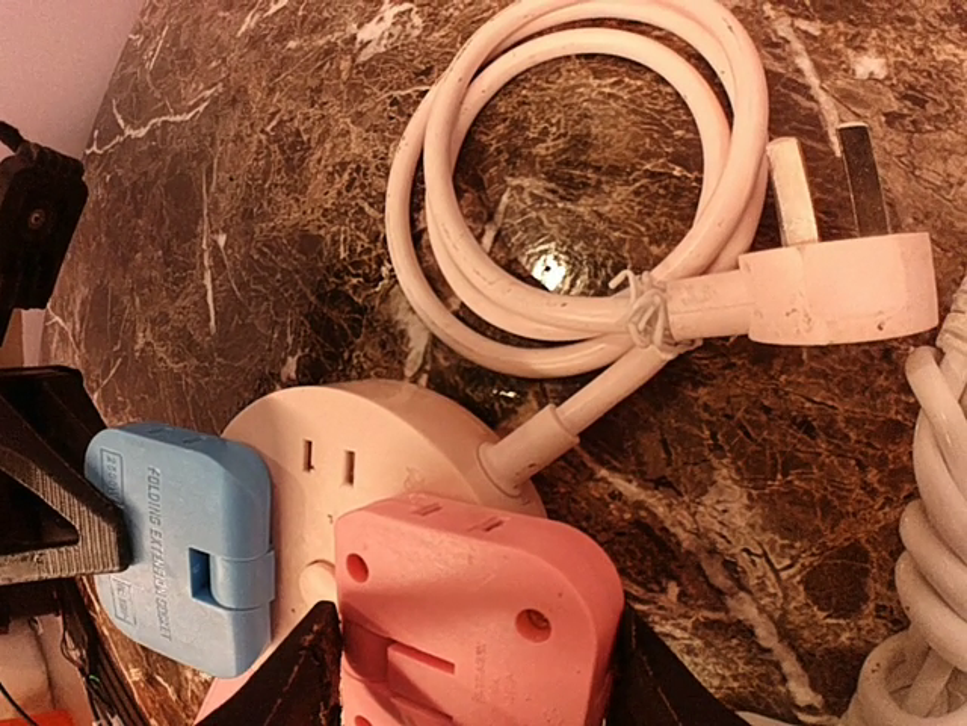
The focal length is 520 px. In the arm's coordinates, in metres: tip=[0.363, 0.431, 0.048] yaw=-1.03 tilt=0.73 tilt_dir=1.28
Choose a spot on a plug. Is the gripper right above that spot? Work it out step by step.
Plug: pixel (865, 288)
Where the gripper would land: (471, 627)
Error right in the picture ≈ 0.069 m
Error up in the picture ≈ 0.060 m
Picture right, in the arm's axes = (cos(yaw), sin(yaw)) = (cos(-1.03), sin(-1.03)) = (0.515, -0.857)
Picture up, in the arm's axes = (-sin(yaw), cos(yaw)) = (0.857, 0.515)
Move = error right × picture right + error up × picture up = 0.069 × (0.515, -0.857) + 0.060 × (0.857, 0.515) = (0.087, -0.028) m
Target = tip + move = (0.363, 0.431) + (0.087, -0.028) = (0.450, 0.403) m
Distance to move = √(0.087² + (-0.028)²) = 0.091 m
Lined up (within 0.02 m)? 0.091 ≥ 0.02, so no
